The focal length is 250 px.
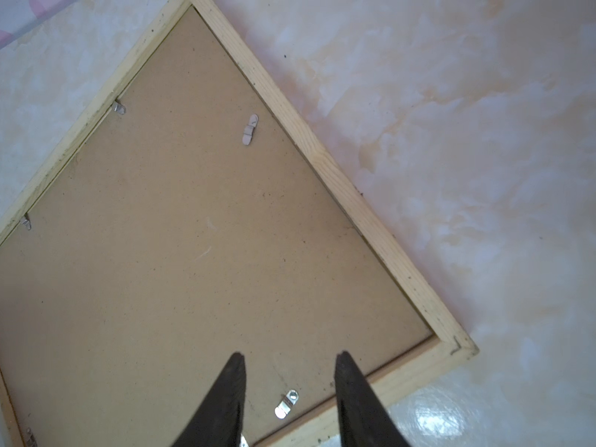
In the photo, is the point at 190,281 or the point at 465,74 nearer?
the point at 465,74

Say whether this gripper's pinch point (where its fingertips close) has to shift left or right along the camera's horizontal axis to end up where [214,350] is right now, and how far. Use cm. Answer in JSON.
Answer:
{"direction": "left", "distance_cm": 6.5}

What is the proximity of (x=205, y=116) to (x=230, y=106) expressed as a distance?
0.026 metres

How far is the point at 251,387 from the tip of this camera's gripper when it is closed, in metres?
0.123

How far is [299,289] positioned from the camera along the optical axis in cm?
18.3

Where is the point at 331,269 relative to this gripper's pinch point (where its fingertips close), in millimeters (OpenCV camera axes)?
(28, -20, 83)

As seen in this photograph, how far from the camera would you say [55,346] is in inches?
10.40

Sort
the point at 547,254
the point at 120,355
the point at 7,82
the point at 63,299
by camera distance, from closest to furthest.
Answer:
the point at 547,254
the point at 120,355
the point at 63,299
the point at 7,82

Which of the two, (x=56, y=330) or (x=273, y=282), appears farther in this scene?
(x=56, y=330)

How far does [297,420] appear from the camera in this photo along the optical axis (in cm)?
17.9

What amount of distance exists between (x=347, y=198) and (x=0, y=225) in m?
0.416

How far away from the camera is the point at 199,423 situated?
6.2 centimetres

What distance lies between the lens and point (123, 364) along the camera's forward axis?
23.3 centimetres

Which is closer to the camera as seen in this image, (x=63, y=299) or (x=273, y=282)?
(x=273, y=282)

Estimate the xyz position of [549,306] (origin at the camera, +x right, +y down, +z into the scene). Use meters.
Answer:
(0.146, 0.045, 0.151)

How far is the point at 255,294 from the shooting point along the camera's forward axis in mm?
194

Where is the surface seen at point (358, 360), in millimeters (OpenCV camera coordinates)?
(41, 86, 169)

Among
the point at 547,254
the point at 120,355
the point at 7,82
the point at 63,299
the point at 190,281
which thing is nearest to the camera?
the point at 547,254

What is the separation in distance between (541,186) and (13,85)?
0.549 meters

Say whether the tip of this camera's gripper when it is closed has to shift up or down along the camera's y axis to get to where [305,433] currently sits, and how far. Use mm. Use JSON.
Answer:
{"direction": "down", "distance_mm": 85}

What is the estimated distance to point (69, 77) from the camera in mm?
275

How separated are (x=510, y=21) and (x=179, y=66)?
0.816 ft

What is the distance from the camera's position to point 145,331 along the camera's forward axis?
0.741 feet

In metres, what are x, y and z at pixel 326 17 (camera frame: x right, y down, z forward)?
(0.022, -0.150, 0.196)

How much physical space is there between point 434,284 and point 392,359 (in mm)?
53

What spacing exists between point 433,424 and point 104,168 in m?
0.345

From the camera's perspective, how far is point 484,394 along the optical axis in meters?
0.157
